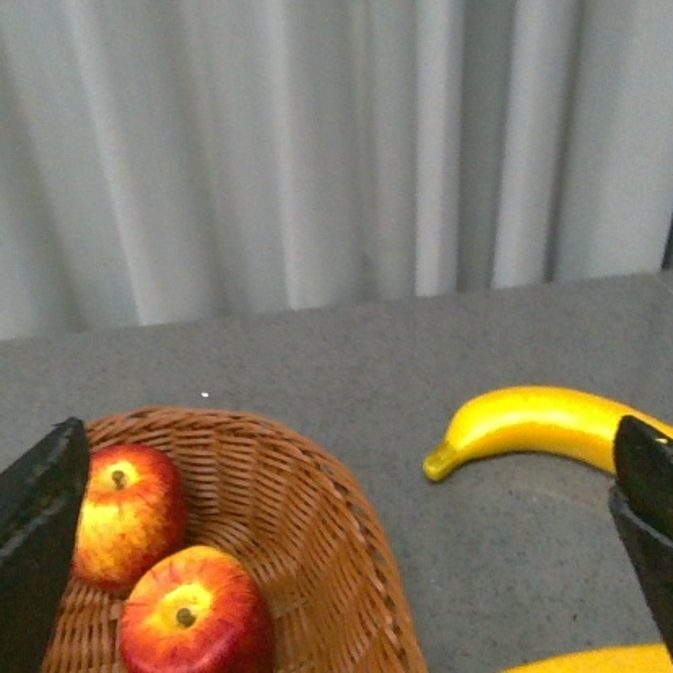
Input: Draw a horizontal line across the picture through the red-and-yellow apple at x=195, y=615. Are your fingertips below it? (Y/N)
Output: N
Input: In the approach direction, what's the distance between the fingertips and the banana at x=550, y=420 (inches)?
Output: 9.5 in
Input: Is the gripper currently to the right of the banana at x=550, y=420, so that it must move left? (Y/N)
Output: N
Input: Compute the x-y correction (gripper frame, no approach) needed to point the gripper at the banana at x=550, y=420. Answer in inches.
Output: 6.5 in to the right / 8.3 in down
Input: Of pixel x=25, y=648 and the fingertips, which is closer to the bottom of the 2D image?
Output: pixel x=25, y=648
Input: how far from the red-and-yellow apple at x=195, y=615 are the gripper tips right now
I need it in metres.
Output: 0.221 m
